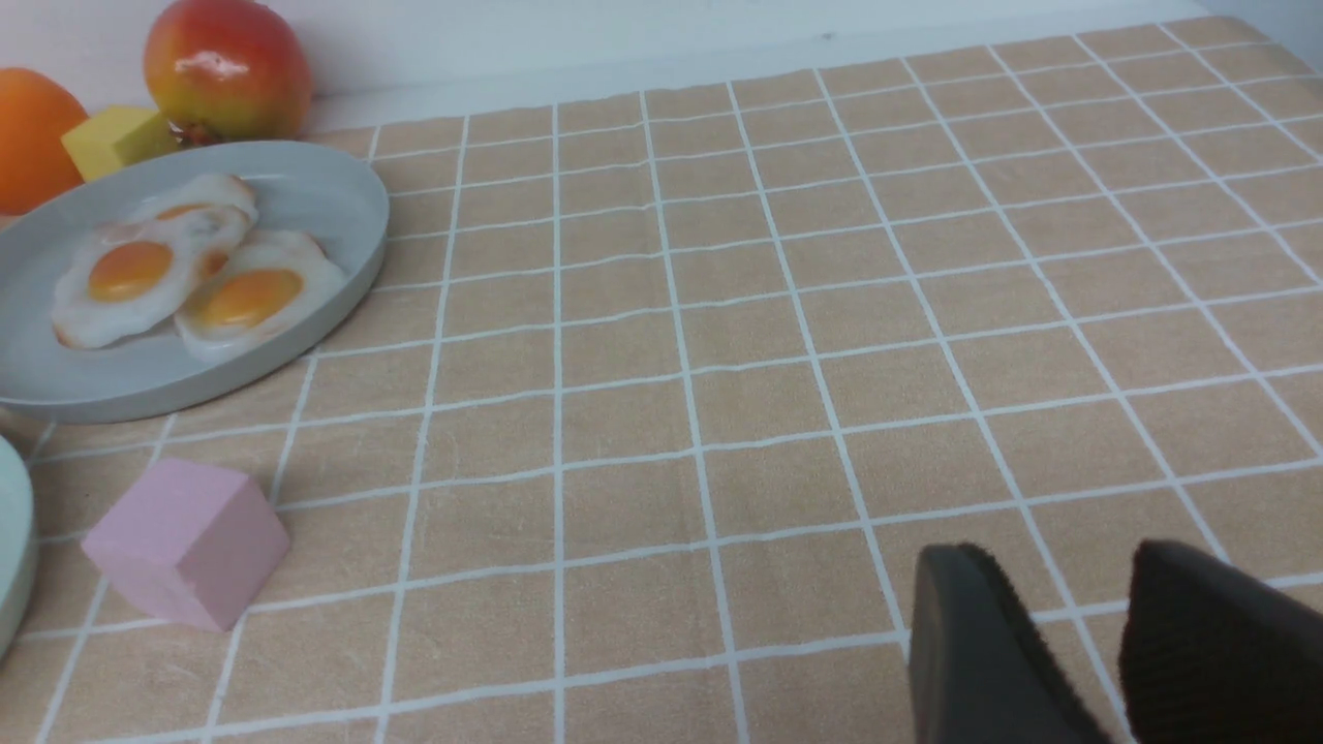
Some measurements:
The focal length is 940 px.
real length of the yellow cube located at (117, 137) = 4.8 centimetres
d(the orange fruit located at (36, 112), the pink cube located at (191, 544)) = 30.9 centimetres
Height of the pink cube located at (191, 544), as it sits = 3.4 centimetres
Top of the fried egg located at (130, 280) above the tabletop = 1.8 centimetres
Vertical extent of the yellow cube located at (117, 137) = 3.7 centimetres
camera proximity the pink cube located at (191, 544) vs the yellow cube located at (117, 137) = the pink cube
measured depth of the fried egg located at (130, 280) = 39.1 centimetres
